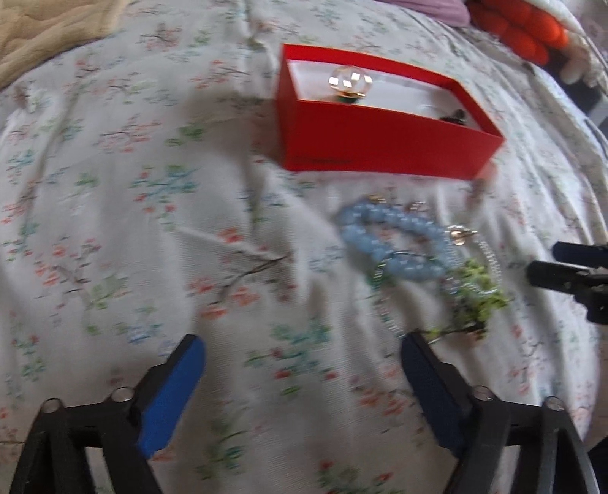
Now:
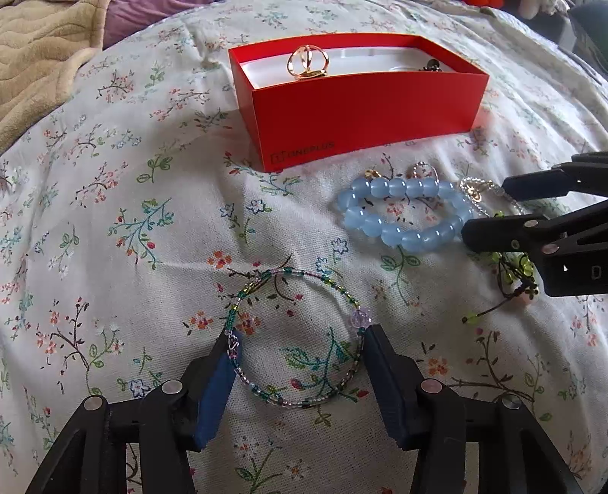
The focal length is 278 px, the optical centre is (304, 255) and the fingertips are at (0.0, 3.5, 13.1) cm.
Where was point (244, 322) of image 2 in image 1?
[242, 295]
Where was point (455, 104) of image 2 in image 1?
[466, 156]
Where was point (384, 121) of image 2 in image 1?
[401, 155]
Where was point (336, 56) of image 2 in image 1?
[375, 79]
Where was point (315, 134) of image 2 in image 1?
[339, 150]
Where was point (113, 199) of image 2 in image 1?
[140, 154]
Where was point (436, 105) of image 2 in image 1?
[450, 152]
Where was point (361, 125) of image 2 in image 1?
[380, 153]
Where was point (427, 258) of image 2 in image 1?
[402, 283]
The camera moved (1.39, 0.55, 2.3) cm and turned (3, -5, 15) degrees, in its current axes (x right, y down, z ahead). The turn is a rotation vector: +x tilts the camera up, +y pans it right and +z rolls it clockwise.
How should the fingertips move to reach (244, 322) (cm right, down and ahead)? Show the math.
Same point in image 1: (242, 295)
Lens distortion: small
Without the rotation = (242, 295) rotated by (-3, 5, -15) degrees = (281, 321)
Parallax in x = 281 - 244 = 37 px
Pixels from centre = 281 - 304 = -23 px
Depth = (focal length * move right - pixels from centre * move ahead) / parallax = (278 * 1.39 - (-23) * 2.3) / 37 = (386.42 - (-52.9)) / 37 = 439.32 / 37 = 11.9 cm
Right of the camera: about -2.7 cm
Down from the camera: about 3.0 cm
Offset = (right, down, depth) - fingertips = (-2.7, 3.0, 11.9) - (0.0, 3.5, 13.1) = (-2.7, -0.5, -1.2) cm
Would closing now pinch that exact spot? maybe
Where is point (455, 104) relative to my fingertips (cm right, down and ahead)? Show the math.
Same point in image 1: (466, 156)
Lens distortion: too large to triangulate
Depth: about 16.0 cm
Right of the camera: about 11.1 cm
Down from the camera: about -11.1 cm
Offset = (right, down, depth) - fingertips = (11.1, -11.1, 16.0) - (0.0, 3.5, 13.1) = (11.1, -14.6, 2.9) cm
Would closing now pinch that exact spot? no
